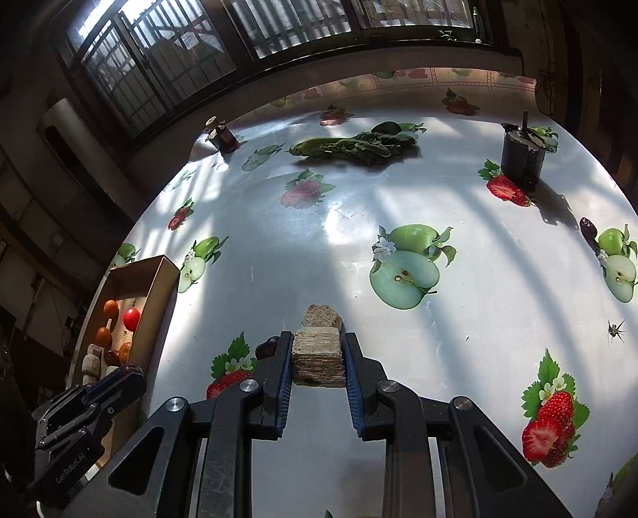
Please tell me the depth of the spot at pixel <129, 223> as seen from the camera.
149.5cm

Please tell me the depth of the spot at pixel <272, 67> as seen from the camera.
86.7cm

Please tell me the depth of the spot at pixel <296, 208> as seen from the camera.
29.5cm

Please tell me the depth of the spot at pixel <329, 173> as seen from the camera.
31.8cm

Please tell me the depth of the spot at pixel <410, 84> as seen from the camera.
35.7cm

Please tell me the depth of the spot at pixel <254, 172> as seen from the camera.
39.9cm

